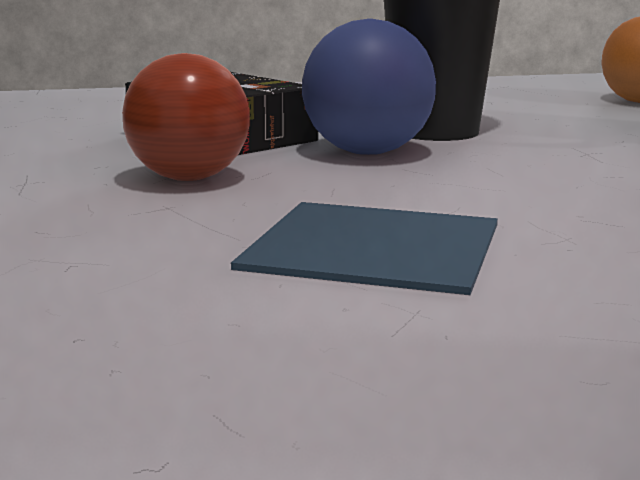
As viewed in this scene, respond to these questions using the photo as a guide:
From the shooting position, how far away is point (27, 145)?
0.501 m

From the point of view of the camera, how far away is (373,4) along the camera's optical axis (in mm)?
3089

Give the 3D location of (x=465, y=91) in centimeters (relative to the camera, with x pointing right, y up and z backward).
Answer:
(7.9, 8.0, -51.2)

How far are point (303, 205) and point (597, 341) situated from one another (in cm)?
15.3

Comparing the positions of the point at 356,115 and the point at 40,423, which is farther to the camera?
the point at 356,115

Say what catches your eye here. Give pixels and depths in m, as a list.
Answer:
- ball (368, 86): 0.445 m

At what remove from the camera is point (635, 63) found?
0.614 metres

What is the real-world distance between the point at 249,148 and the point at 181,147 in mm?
87

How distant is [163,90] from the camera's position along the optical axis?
1.307 feet

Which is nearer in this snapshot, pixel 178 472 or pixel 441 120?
pixel 178 472

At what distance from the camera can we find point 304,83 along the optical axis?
18.45 inches

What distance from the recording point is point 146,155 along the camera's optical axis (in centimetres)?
41.0

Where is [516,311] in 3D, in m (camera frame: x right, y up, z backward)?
(0.059, -0.021, -0.282)

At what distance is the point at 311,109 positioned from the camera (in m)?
0.467

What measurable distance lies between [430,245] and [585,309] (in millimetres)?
67

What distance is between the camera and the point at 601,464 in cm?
20.0

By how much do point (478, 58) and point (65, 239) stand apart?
26.0 cm

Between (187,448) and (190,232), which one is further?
(190,232)
